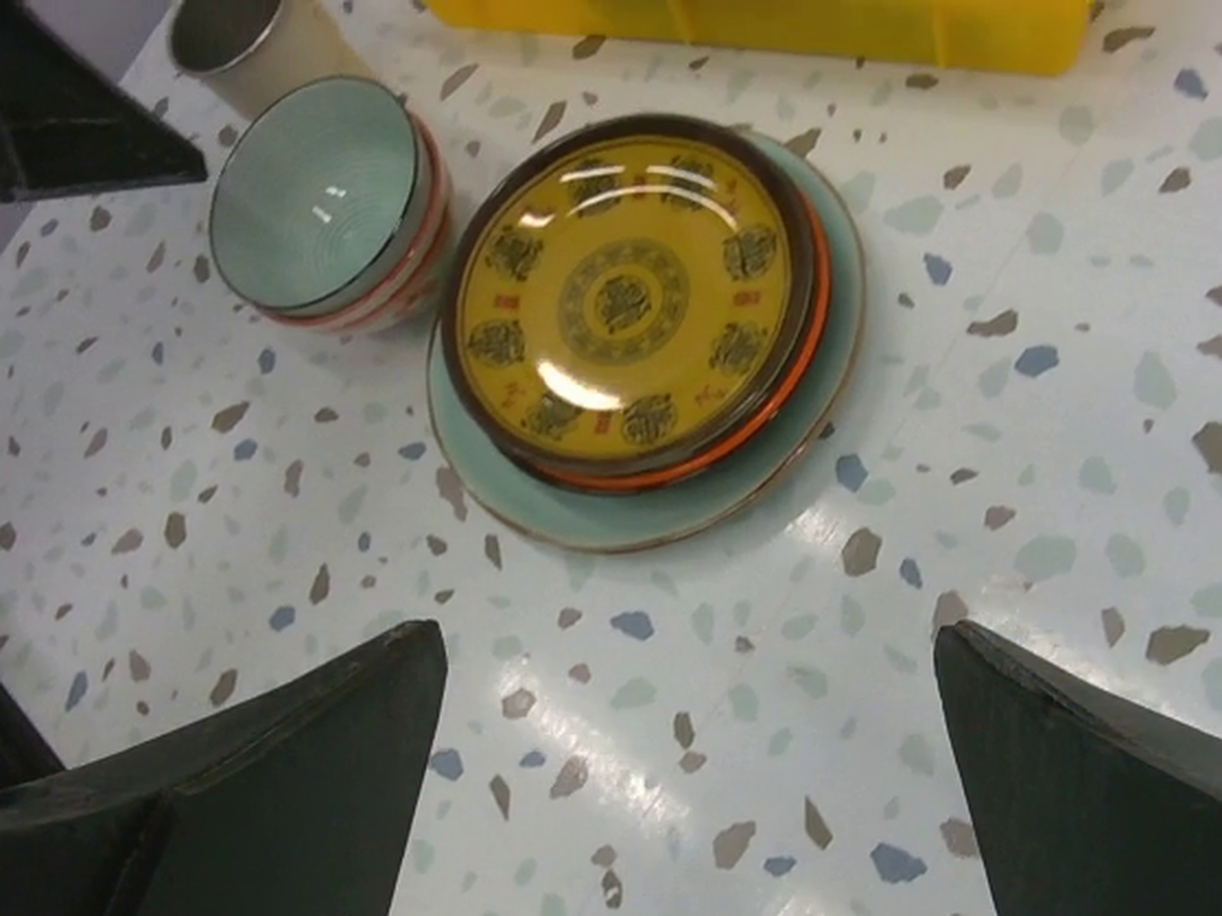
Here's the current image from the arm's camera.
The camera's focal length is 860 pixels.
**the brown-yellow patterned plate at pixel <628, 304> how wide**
5.9 inches

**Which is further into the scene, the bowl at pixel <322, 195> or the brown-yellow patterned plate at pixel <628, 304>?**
the bowl

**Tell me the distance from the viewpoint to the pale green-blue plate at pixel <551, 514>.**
13.9 inches

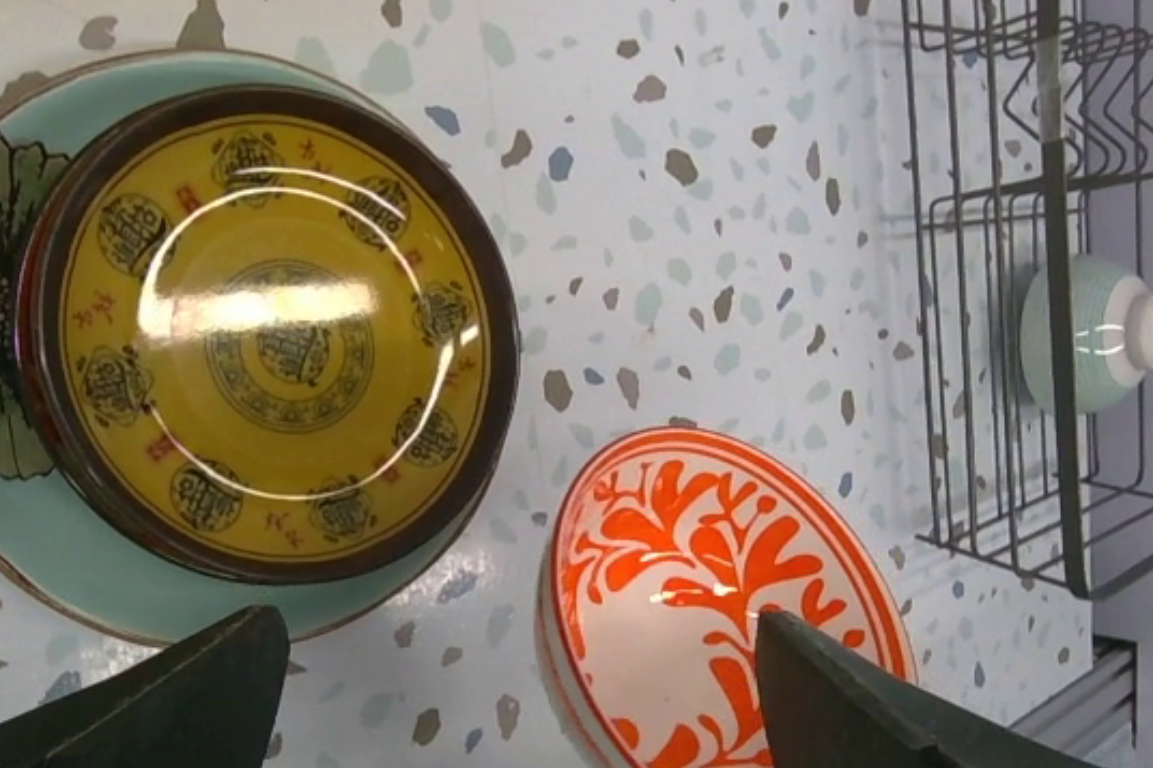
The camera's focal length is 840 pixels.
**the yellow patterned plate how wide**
5.9 inches

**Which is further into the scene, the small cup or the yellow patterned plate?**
the small cup

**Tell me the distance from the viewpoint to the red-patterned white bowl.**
10.0 inches

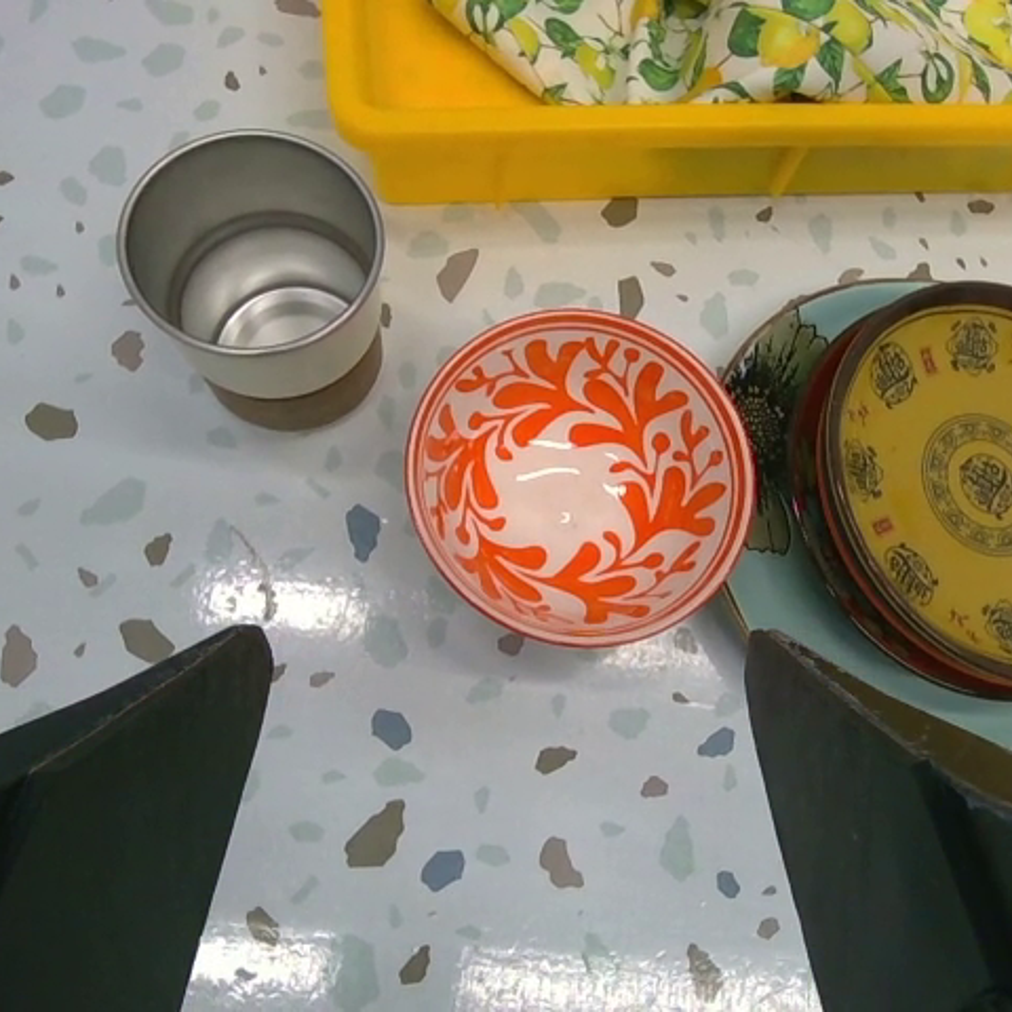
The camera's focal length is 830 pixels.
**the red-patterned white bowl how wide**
4.4 inches

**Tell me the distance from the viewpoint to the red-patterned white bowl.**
12.3 inches

